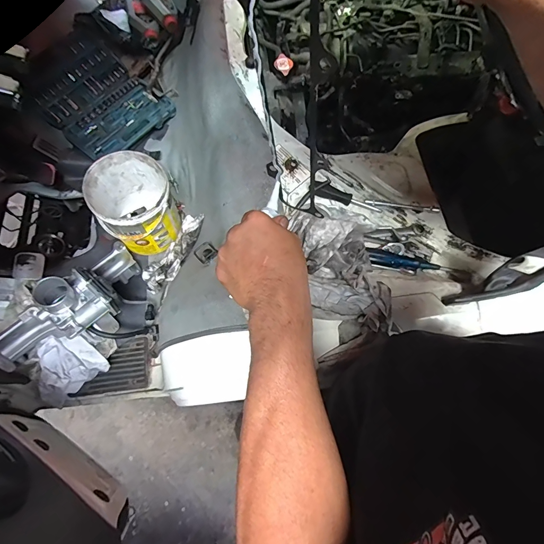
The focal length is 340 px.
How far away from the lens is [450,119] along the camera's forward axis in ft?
2.344

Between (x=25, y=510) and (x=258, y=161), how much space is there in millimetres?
653

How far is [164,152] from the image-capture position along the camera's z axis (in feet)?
3.160

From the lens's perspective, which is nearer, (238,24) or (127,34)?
(238,24)

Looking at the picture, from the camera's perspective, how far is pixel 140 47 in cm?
117.9

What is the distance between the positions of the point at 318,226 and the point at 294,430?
16.27 inches

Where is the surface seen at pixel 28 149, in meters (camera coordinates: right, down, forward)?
(-0.628, -0.318, 0.881)

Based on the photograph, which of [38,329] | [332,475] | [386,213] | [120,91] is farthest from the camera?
[120,91]

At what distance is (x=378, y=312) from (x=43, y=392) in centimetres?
74.6

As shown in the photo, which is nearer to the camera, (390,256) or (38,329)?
(390,256)

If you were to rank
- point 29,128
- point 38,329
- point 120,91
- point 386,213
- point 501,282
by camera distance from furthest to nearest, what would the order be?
point 120,91, point 29,128, point 38,329, point 386,213, point 501,282

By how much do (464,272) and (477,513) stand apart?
1.710 feet

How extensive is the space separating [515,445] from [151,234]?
771 mm

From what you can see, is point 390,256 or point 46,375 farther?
point 46,375

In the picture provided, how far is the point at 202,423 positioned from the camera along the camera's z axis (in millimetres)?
1304

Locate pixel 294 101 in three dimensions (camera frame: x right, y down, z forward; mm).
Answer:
(58, -443, 874)

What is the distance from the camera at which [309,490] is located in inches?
9.50

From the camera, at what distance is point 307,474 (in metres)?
0.246

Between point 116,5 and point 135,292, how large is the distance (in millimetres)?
1154

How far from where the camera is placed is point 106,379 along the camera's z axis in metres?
0.833

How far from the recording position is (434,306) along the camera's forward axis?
0.557 m

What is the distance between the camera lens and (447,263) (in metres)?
0.624

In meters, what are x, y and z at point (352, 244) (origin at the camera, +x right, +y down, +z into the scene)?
(0.141, -0.048, 0.588)
